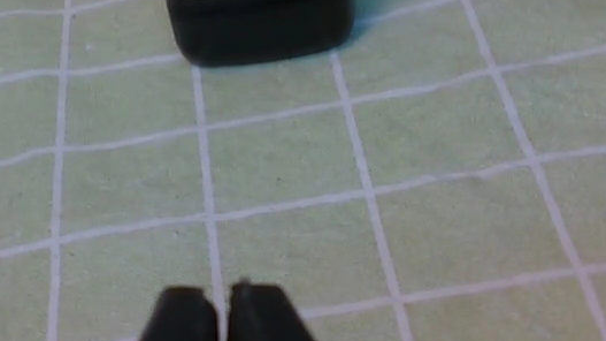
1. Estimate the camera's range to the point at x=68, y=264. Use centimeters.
Approximately 31.0 centimeters.
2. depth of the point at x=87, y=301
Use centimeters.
It's 29.9 centimeters away.
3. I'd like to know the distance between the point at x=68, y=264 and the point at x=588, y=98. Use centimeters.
Around 16.9 centimeters.
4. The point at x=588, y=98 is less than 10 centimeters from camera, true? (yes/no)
no
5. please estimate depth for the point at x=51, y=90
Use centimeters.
36.9 centimeters.
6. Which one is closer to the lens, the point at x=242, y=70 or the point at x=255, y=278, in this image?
That's the point at x=255, y=278.
